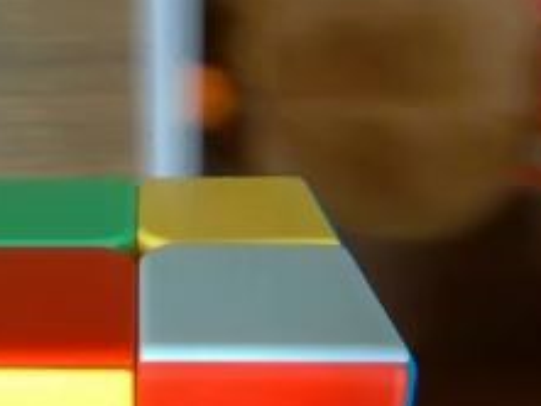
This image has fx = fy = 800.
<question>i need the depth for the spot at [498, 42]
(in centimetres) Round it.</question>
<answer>Around 23 centimetres</answer>
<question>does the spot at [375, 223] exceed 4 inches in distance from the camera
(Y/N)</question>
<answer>Y</answer>
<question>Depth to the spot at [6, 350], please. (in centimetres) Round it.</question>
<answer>Around 7 centimetres</answer>
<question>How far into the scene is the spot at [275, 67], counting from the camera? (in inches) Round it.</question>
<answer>Around 9 inches</answer>
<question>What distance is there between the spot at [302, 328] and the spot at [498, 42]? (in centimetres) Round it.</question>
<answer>Around 17 centimetres</answer>
